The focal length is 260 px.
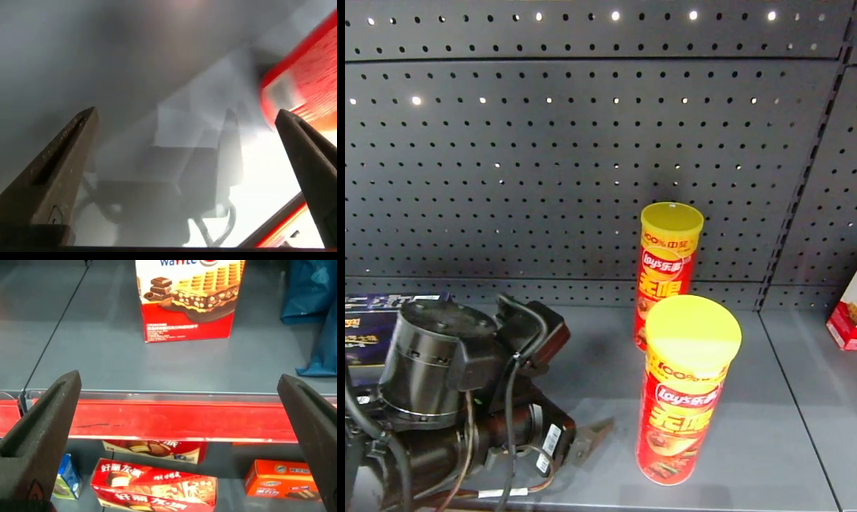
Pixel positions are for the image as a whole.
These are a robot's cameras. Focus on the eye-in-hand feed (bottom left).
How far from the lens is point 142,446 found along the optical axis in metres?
0.612

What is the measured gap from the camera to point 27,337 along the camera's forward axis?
0.304 m

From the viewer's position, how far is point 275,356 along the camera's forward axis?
28.0 cm

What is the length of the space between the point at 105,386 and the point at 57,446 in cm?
16.0

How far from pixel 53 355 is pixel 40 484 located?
0.764 ft

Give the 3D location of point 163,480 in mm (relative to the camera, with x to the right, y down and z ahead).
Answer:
(-11, 186, 500)

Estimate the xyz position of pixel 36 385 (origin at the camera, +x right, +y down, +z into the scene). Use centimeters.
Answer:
(-13.1, 0.0, 25.1)

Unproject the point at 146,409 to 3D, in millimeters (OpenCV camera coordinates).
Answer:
(-21, 22, 240)

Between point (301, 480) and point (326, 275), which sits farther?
point (301, 480)

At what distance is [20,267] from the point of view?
1.448 ft

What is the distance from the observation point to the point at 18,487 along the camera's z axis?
0.066 meters

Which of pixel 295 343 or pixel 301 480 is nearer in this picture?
pixel 295 343

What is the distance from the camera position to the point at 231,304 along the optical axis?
0.888 feet

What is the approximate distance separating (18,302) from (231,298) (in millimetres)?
296

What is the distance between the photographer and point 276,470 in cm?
53.2

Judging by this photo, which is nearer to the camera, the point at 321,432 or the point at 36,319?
the point at 321,432

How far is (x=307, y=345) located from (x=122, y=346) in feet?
0.689

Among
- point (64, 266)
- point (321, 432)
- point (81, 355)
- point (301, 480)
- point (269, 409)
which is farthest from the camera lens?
point (301, 480)

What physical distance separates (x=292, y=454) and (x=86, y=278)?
1.992 ft

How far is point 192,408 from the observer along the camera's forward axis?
23.9cm

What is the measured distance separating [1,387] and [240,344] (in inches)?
10.03

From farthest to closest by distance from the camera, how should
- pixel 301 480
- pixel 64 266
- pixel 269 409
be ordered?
1. pixel 301 480
2. pixel 64 266
3. pixel 269 409

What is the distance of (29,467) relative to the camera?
0.234 ft
